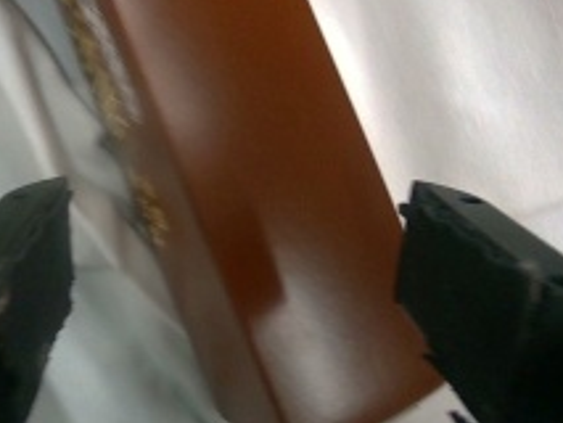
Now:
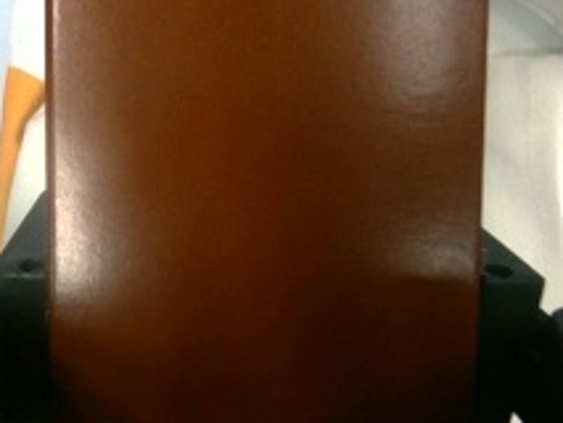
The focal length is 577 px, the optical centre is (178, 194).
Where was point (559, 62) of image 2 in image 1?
out of view
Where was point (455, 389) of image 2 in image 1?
moved
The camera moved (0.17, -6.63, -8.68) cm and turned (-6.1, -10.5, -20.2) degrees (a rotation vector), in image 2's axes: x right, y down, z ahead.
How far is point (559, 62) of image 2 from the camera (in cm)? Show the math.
Same point in image 1: out of view, so can't triangulate
Depth ≈ 19.7 cm
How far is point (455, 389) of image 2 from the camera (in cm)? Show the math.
Same point in image 1: it moved, so can't triangulate
Depth ≈ 7.2 cm
